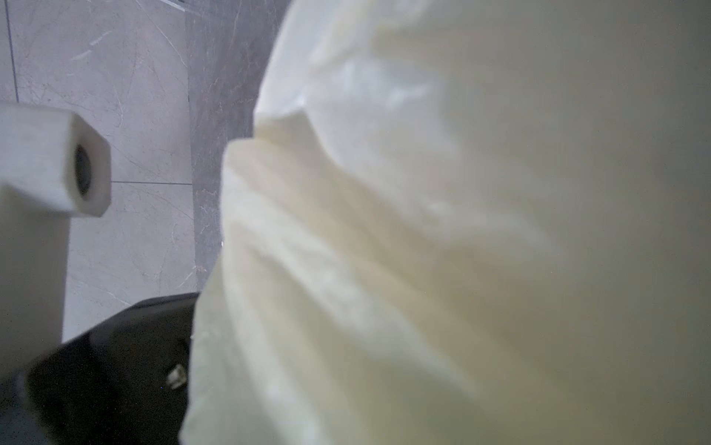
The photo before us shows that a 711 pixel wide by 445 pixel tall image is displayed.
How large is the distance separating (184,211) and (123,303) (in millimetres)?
165

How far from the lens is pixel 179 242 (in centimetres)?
44.9

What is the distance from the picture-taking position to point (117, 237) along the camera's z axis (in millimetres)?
392

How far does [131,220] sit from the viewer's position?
402 millimetres

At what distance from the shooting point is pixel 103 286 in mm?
390

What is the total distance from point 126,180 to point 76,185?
1.319 feet

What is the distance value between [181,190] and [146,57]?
0.641 ft

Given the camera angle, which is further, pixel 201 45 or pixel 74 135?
pixel 201 45

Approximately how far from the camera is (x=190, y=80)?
1.096 feet

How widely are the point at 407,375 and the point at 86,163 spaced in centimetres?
12.3

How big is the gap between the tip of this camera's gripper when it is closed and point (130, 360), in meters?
0.066

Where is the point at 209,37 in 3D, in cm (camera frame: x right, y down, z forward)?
(-13.4, -17.9, 25.6)

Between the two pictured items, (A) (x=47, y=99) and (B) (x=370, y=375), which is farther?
(A) (x=47, y=99)

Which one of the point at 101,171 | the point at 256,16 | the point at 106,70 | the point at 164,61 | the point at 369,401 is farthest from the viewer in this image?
the point at 164,61

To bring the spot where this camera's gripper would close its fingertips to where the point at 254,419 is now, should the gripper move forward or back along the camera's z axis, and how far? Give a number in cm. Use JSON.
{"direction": "back", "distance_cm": 2.8}

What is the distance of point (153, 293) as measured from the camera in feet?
1.418

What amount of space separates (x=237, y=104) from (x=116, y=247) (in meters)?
0.348

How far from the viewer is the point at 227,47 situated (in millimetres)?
220

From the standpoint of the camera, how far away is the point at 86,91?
35.3 cm

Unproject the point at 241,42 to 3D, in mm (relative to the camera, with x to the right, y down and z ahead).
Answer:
(-76, -131, 193)

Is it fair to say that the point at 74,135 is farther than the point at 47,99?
No

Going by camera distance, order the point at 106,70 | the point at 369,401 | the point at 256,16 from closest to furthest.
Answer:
1. the point at 369,401
2. the point at 256,16
3. the point at 106,70

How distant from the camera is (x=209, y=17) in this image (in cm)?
25.2

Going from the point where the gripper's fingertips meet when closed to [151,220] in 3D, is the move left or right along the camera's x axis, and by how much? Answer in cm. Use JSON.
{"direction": "left", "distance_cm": 31.6}

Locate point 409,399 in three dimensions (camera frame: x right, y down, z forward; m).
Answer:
(0.019, 0.045, 0.068)

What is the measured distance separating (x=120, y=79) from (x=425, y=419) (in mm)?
531

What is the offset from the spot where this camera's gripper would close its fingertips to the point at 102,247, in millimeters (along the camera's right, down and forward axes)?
(-364, -15, 289)
